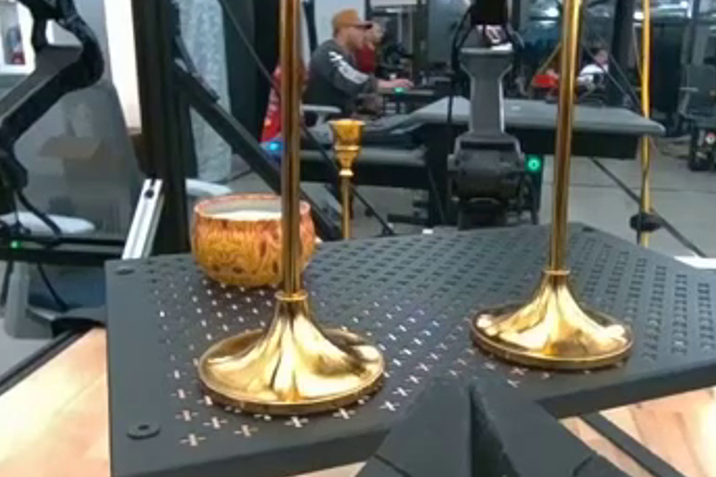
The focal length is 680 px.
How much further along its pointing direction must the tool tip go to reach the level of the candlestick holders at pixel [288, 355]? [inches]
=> about 4.4 inches
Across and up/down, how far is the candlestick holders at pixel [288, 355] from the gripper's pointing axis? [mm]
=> left 50 millimetres, down 48 millimetres
